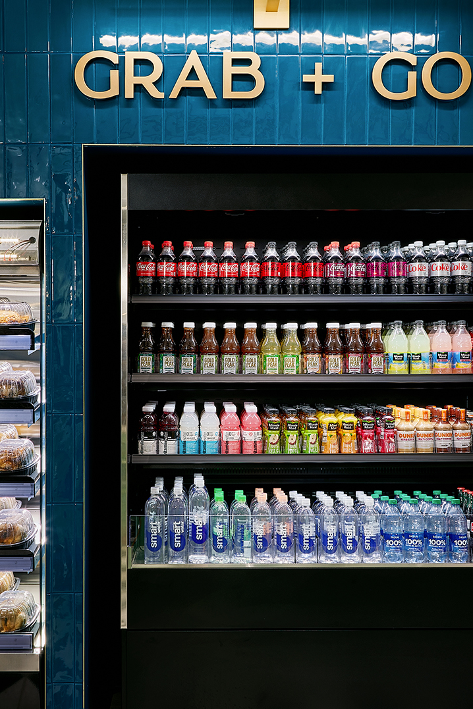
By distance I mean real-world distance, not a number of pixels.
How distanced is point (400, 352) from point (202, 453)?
1062 mm

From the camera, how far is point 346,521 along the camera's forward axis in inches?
112

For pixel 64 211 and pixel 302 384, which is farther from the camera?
pixel 302 384

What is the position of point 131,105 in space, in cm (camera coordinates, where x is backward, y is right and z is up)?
(-267, -45, 107)

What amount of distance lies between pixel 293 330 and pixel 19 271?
1.31 metres

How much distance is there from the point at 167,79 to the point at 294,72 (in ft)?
1.80

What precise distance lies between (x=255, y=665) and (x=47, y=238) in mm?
2064

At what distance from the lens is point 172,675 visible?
2735mm

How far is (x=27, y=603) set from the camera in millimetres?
2750

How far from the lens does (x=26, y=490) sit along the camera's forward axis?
2681 mm

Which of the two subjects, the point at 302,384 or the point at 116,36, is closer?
the point at 116,36

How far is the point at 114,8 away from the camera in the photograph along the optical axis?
264 centimetres

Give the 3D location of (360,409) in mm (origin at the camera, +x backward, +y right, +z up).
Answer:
(-3151, 617, -274)

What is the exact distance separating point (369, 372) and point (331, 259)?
0.57m

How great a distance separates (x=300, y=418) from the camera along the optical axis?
3.04 m

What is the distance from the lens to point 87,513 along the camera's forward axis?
283 centimetres

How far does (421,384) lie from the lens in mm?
3322

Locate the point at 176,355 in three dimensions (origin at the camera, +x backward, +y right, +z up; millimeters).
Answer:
(-2987, -290, -6)

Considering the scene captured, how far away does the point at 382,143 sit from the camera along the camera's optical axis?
2740 millimetres

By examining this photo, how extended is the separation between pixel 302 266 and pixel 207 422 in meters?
0.86

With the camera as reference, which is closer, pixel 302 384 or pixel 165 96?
pixel 165 96
